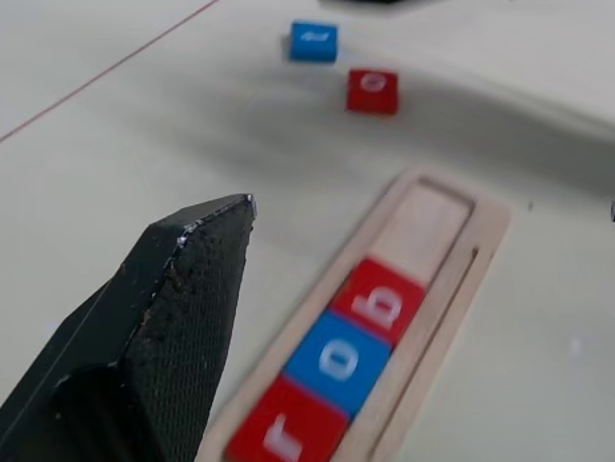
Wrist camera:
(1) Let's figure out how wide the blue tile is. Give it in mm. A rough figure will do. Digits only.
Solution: 28
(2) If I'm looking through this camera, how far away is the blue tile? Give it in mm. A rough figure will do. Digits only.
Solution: 327
